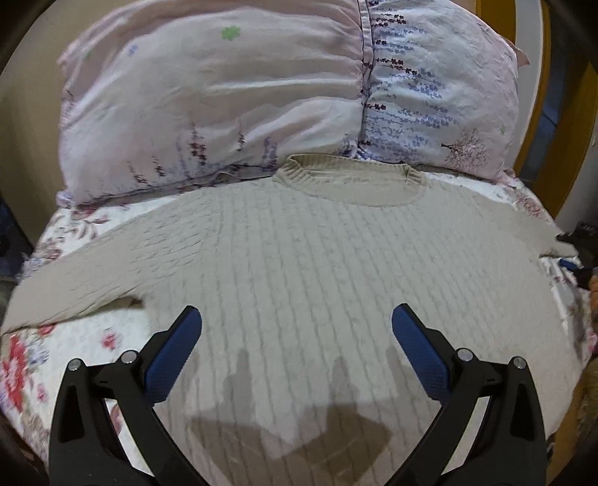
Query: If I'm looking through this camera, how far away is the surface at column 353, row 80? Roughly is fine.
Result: 274 mm
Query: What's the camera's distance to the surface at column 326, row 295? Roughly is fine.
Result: 187 mm
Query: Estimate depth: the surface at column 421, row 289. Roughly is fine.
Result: 191 mm
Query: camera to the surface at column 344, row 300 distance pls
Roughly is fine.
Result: 185 mm
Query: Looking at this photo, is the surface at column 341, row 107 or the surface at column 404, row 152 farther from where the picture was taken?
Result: the surface at column 404, row 152
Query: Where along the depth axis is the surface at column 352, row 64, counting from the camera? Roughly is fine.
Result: 257 mm
